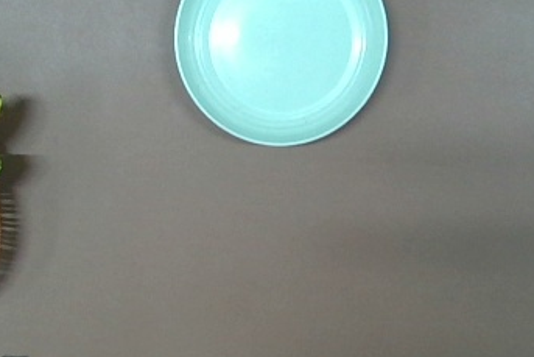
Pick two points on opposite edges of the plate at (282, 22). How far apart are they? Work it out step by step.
True size ≈ 19.8 cm
Edges: (175, 37), (386, 37)
Size in pixels = 386 - 175 = 211 px
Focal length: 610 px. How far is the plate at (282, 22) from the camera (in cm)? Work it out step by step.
Depth = focal length · true size / size in pixels = 610 · 19.8 / 211 = 57.2 cm
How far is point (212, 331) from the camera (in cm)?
63.4
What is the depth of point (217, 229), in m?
0.617
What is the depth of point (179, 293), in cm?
62.9
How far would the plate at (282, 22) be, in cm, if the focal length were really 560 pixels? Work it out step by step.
Depth = focal length · true size / size in pixels = 560 · 19.8 / 211 = 52.5 cm
